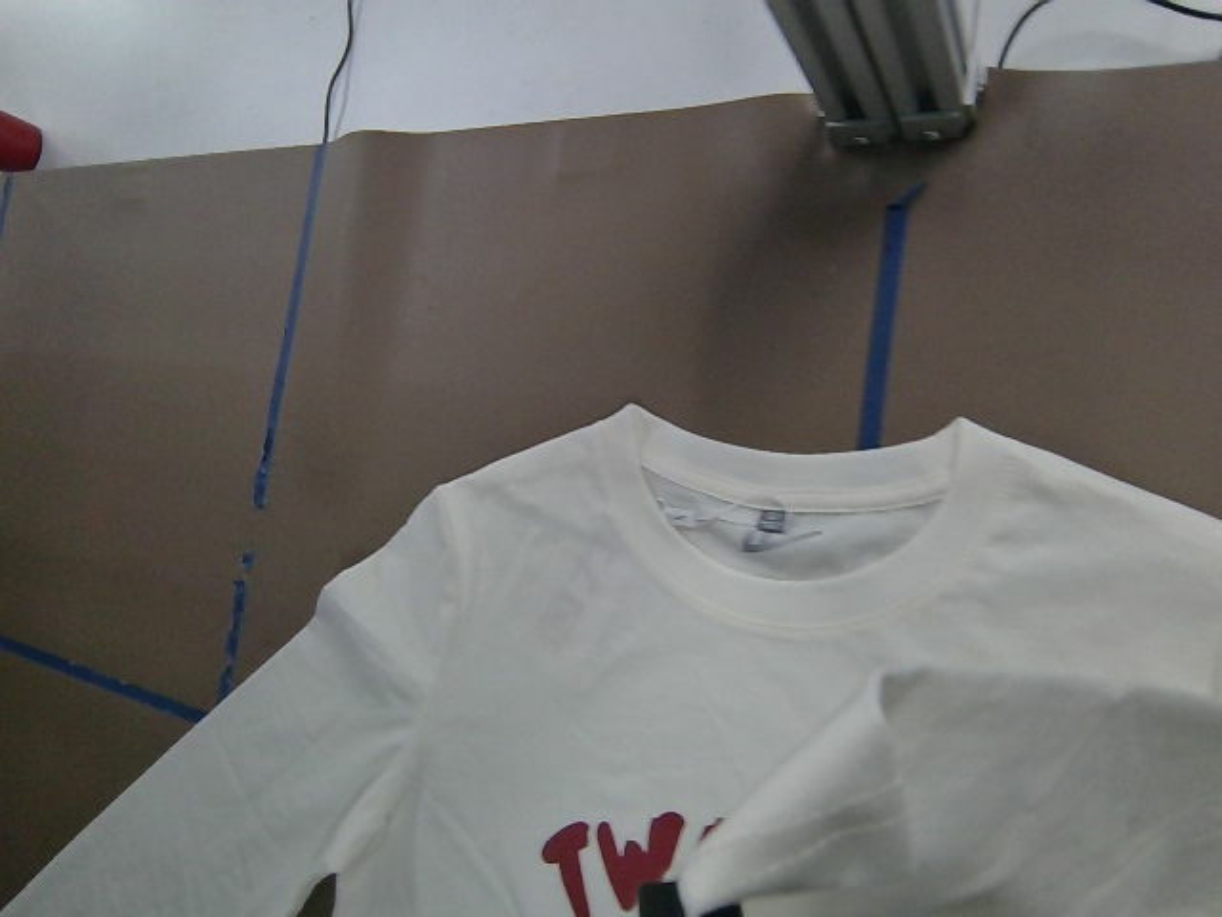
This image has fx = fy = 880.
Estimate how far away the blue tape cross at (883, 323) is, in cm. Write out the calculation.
Physical size ≈ 12.2 cm
Opposite edges: (862, 448), (906, 192)
Size in the image = √((906 - 862)² + (448 - 192)²) = 260 px
Depth = focal length · physical size / size in the image = 880 · 12.2 / 260 = 41.3 cm
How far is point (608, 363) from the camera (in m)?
0.48
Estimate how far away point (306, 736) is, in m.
0.53
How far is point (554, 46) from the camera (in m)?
0.62
